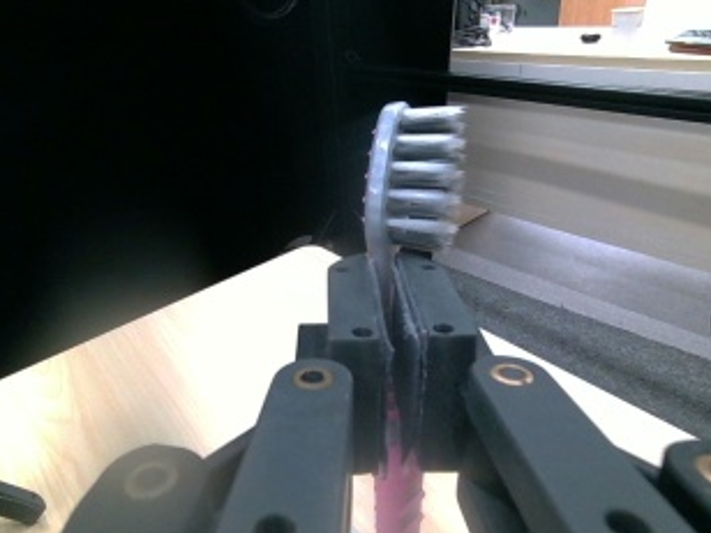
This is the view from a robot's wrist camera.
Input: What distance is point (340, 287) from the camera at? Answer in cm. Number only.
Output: 9.4
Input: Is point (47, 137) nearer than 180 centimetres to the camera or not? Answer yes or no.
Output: Yes
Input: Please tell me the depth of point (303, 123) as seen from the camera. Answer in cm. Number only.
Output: 143.6
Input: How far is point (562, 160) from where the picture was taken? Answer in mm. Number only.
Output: 1434
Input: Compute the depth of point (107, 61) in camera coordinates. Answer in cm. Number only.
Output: 105.6
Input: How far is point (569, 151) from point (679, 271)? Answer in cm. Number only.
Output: 66.3
